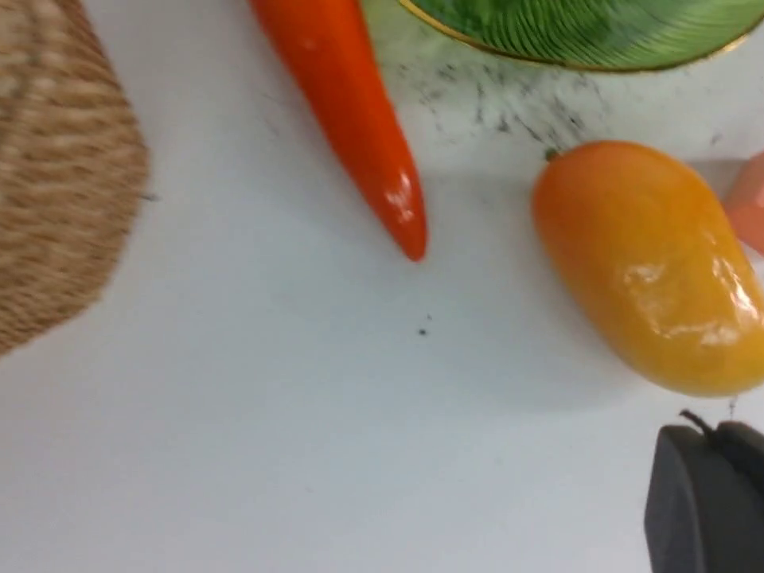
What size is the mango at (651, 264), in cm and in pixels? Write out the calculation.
Actual size ≈ 10.4 cm
Edge pixels: (588, 143), (721, 396)
Apparent size = √((721 - 588)² + (396 - 143)²) = 286 px
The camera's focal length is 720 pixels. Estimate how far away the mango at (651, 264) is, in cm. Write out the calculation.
Distance = focal length · actual size / apparent size = 720 · 10.4 / 286 = 26.2 cm
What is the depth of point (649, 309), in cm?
24.9
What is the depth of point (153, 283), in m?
0.29
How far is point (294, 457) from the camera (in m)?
0.28
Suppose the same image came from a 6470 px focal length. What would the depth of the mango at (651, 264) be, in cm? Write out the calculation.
Distance = focal length · actual size / apparent size = 6470 · 10.4 / 286 = 235.3 cm
